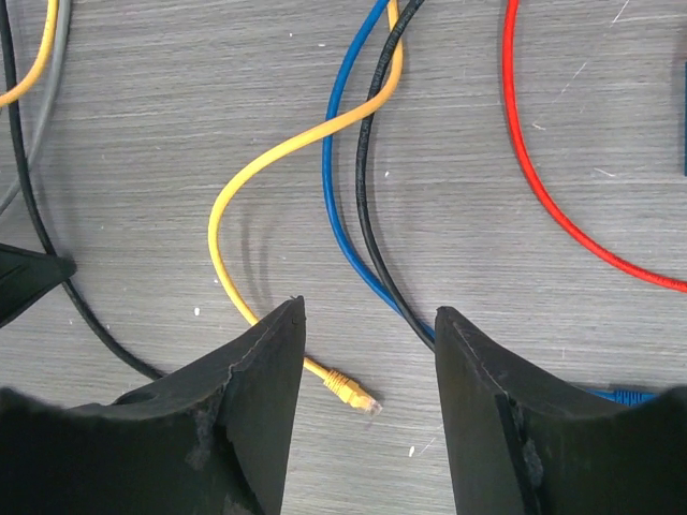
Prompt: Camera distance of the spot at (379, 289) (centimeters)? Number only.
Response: 30.7

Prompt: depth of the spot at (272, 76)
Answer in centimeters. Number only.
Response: 30.7

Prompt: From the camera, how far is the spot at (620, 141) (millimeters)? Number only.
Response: 259

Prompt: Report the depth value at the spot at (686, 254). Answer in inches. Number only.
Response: 10.2

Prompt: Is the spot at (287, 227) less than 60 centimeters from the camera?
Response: yep

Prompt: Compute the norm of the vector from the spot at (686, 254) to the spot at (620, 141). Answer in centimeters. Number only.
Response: 7.8

